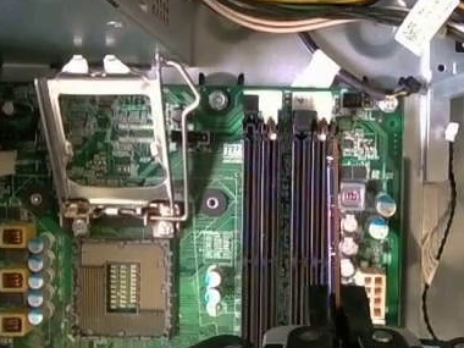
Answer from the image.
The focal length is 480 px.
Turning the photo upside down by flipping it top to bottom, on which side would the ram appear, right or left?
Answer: right
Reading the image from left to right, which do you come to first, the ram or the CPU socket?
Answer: the CPU socket
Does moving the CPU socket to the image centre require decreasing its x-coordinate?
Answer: no
